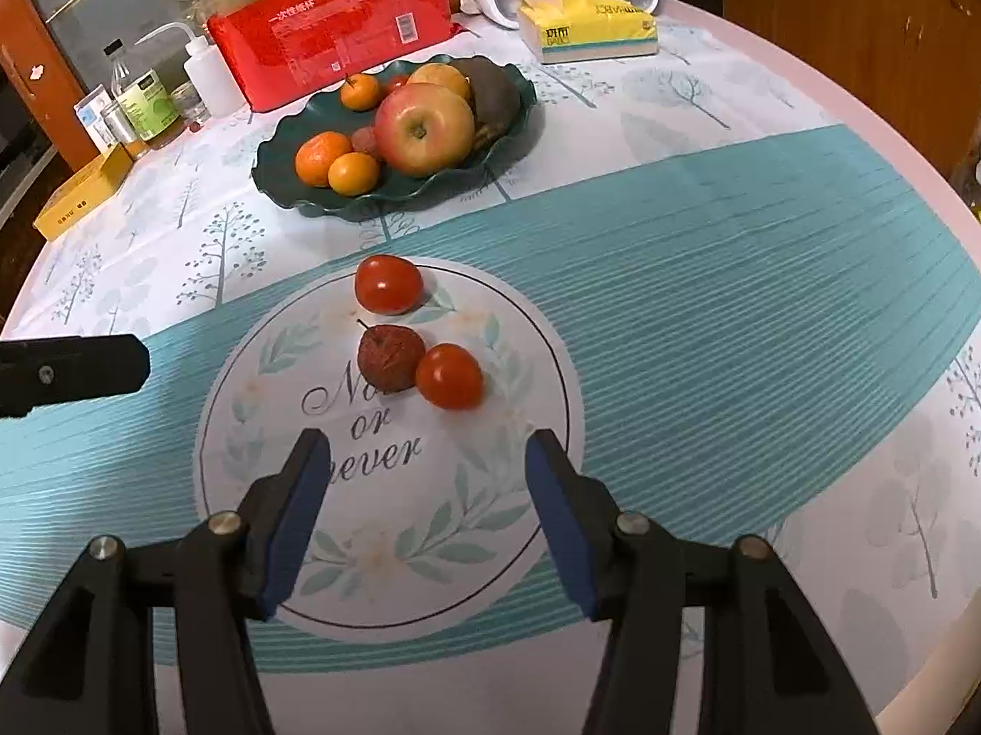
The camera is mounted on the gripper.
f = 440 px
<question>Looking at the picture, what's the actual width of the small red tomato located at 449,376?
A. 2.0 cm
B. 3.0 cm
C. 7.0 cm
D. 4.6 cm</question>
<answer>B</answer>
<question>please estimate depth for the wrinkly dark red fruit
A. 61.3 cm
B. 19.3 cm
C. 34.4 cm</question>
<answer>B</answer>
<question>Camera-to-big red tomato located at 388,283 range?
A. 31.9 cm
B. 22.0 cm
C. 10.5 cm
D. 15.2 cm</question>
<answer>B</answer>
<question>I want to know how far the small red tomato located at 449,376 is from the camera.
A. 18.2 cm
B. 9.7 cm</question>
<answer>A</answer>
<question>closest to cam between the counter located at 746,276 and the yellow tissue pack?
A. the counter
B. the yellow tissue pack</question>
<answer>A</answer>
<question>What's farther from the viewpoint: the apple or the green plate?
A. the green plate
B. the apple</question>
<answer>A</answer>
